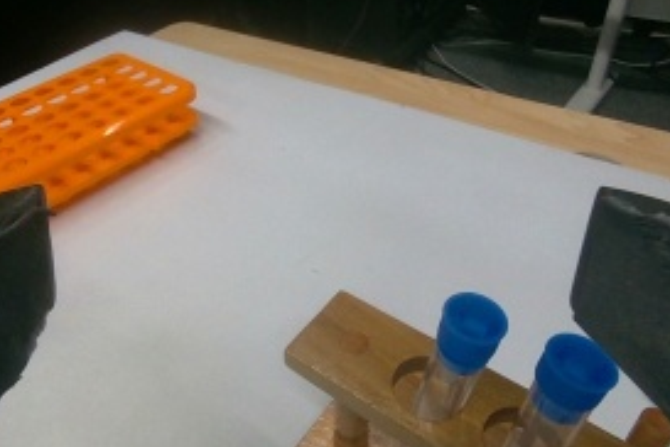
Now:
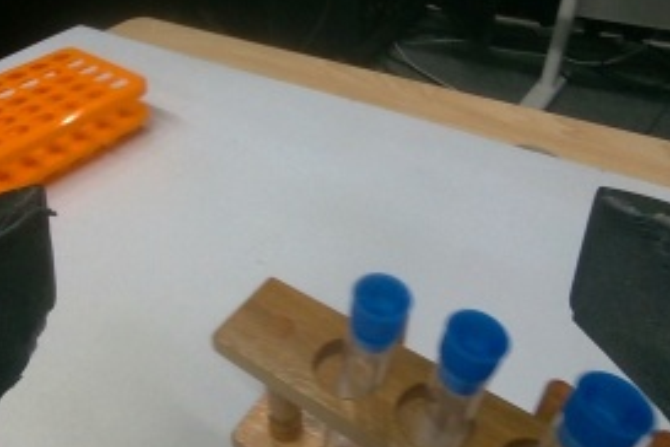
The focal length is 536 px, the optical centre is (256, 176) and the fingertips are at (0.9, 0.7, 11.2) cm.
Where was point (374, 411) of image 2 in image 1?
[458, 434]
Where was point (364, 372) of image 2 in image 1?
[447, 393]
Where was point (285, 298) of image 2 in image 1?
[358, 313]
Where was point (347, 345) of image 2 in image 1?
[431, 365]
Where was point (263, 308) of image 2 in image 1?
[335, 322]
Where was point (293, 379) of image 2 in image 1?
[372, 398]
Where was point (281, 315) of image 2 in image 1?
[354, 331]
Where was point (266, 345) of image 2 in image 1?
[341, 361]
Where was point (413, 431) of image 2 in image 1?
out of view
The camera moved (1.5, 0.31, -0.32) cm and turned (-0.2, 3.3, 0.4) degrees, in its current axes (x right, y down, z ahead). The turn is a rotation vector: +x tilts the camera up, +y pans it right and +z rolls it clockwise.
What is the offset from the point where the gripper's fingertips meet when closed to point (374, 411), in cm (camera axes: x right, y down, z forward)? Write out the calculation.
Same point in image 1: (458, 434)
Lens distortion: small
With the camera's turn undone = (458, 434) rotated by (0.2, -3.3, -0.4) degrees = (425, 425)
Disparity in x = 425 - 374 = 51 px
Pixels from centre = 425 - 256 = 169 px
Depth = (focal length * move right - pixels from centre * move ahead) / disparity = (536 * 1.5 - 169 * (-0.32)) / 51 = (804 - (-54.08)) / 51 = 858.08 / 51 = 16.8 cm
Right of the camera = (x - centre x) * depth / focal length = (374 - 256) * 16.8 / 536 = 3.7 cm
Down from the camera = (y - centre y) * depth / focal length = (411 - 176) * 16.8 / 536 = 7.4 cm
From the fingertips = (right, down, depth) - fingertips = (3.7, 7.4, 16.8) - (0.9, 0.7, 11.2) = (2.8, 6.7, 5.6) cm
If I closed now, would that point be between the fingertips? no
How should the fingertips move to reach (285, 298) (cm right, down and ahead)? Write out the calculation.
Same point in image 1: (358, 313)
Lens distortion: small
With the camera's turn undone = (358, 313) rotated by (0.2, -3.3, -0.4) degrees = (327, 309)
Disparity in x = 327 - 285 = 42 px
Pixels from centre = 327 - 256 = 71 px
Depth = (focal length * move right - pixels from centre * move ahead) / disparity = (536 * 1.5 - 71 * (-0.32)) / 42 = (804 - (-22.72)) / 42 = 826.72 / 42 = 19.7 cm
Right of the camera = (x - centre x) * depth / focal length = (285 - 256) * 19.7 / 536 = 1.1 cm
Down from the camera = (y - centre y) * depth / focal length = (298 - 176) * 19.7 / 536 = 4.5 cm
From the fingertips = (right, down, depth) - fingertips = (1.1, 4.5, 19.7) - (0.9, 0.7, 11.2) = (0.2, 3.8, 8.5) cm
If I closed now, would that point be between the fingertips? no
